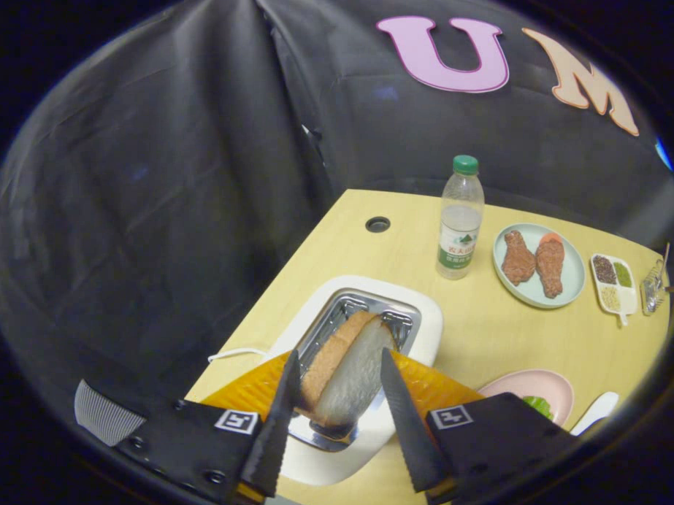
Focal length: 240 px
(1) What distance separates the toaster @ (412, 346) from the camera in mm? Return JSON.
Solution: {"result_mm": 162}
(2) I'd like to know how much farther point (157, 320) is than point (273, 389) from where the camera is. Use mm. Return JSON.
Solution: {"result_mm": 420}
(3) Judging from the image, how far is point (508, 182) from the toaster @ (412, 346) in mm? Return JSON.
Solution: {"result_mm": 661}
(4) How far back from the lens is point (318, 152) in mm? Return JSON.
Solution: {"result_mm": 722}
